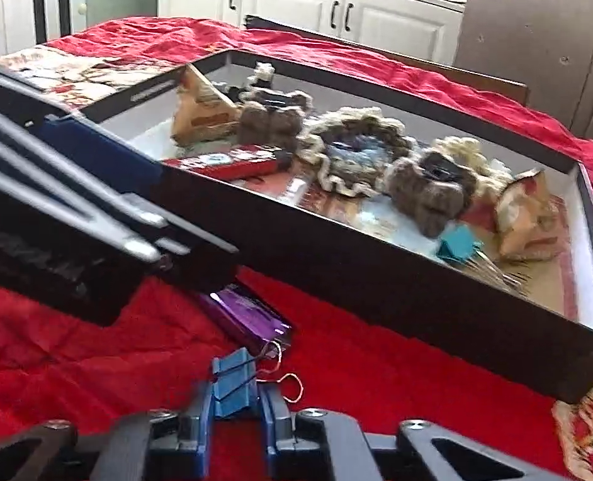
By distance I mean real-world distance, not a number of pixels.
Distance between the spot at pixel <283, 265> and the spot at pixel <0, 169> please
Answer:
15 centimetres.
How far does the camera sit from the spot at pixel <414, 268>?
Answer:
19 centimetres.
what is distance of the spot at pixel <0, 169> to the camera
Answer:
8 centimetres.
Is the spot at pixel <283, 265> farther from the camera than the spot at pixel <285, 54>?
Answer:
No.
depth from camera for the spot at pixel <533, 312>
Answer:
17 centimetres.
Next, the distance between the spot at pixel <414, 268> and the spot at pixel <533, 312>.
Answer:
5 centimetres.
